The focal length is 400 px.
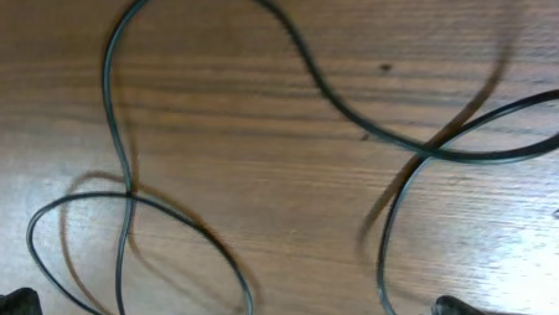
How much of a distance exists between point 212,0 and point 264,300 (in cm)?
16.9

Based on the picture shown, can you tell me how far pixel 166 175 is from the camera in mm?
215

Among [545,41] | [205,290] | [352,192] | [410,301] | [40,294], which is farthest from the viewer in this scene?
[40,294]

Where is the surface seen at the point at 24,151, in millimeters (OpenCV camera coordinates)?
(-155, -3, 229)

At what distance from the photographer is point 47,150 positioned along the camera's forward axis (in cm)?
22.5

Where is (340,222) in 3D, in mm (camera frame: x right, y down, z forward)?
(30, 33, 206)

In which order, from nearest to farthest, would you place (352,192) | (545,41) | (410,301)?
(545,41) < (352,192) < (410,301)

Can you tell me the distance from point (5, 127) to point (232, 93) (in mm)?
146

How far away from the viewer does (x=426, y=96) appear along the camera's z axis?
0.568ft

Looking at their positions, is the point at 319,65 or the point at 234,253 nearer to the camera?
the point at 319,65

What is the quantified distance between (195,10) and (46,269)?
216mm

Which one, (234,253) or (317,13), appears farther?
(234,253)

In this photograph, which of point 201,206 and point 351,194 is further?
point 201,206

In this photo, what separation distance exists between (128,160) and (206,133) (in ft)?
0.170

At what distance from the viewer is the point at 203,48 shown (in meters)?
0.182

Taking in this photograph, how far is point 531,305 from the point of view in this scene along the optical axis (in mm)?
205

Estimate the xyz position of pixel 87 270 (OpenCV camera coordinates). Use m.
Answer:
(-0.131, 0.078, 0.261)

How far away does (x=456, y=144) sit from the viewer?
0.179 m

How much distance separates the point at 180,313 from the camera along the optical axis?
0.260 meters

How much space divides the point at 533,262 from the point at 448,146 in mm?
71

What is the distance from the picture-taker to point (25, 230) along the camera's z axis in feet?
0.845

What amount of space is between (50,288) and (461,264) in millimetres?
272

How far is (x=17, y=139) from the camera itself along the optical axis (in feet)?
0.741
